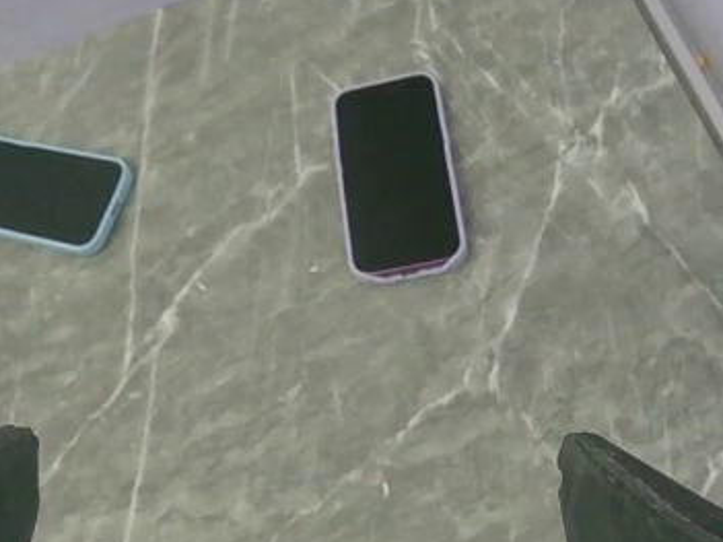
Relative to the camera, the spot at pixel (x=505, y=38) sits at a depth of 64.2 centimeters.
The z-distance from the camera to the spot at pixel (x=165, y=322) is 58.8 centimeters.
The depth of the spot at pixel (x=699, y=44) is 61.5 centimeters.
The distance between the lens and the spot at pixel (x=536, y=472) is 50.2 centimeters.
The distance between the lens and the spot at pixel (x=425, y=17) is 66.3 centimeters.
